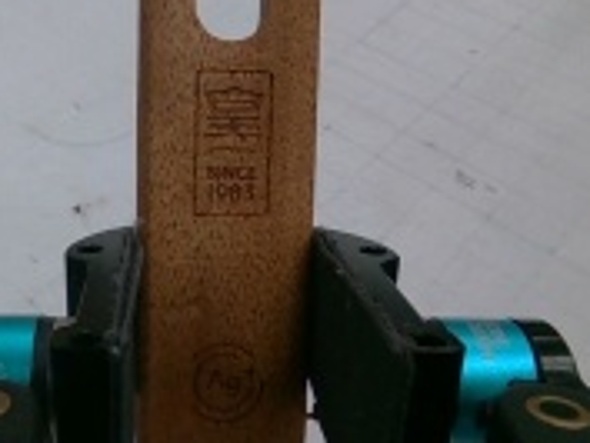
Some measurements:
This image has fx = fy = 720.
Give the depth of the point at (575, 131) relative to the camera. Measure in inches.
About 12.6 in
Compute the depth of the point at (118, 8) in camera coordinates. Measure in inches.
About 13.4 in
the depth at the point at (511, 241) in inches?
About 10.8 in
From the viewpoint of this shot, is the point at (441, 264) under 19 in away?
Yes
